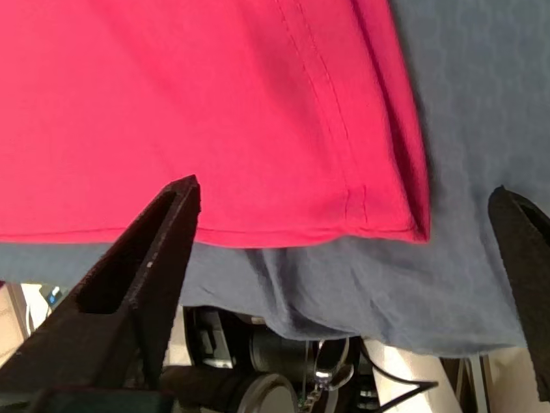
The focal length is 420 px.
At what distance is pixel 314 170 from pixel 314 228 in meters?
0.022

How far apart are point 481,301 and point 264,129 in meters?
0.100

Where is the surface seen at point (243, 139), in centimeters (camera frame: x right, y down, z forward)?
(-1.1, -2.4, 15.3)

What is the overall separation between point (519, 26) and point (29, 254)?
0.308 metres

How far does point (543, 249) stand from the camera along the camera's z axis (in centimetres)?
8.7

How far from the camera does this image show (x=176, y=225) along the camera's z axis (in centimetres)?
10.2

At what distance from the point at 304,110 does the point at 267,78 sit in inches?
0.62

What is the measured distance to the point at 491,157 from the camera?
120 mm

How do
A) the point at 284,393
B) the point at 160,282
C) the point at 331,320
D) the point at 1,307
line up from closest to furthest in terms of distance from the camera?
the point at 160,282
the point at 331,320
the point at 284,393
the point at 1,307

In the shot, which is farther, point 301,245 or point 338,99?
point 301,245

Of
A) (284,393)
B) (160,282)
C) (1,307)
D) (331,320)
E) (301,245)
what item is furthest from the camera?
(1,307)

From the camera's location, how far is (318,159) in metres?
0.142

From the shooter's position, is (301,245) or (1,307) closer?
(301,245)

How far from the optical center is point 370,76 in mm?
121

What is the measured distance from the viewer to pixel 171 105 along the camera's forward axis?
0.535ft

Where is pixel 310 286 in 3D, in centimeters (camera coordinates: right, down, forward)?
(1.6, 3.6, 18.6)

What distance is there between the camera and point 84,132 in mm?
197

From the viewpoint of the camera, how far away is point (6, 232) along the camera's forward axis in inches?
10.37

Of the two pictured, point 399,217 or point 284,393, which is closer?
point 399,217

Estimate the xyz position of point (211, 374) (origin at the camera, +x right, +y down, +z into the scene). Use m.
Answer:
(-0.075, 0.201, 0.511)

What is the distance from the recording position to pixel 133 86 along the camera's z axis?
0.170 meters

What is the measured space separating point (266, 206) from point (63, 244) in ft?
0.514

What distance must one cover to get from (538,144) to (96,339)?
0.119 meters
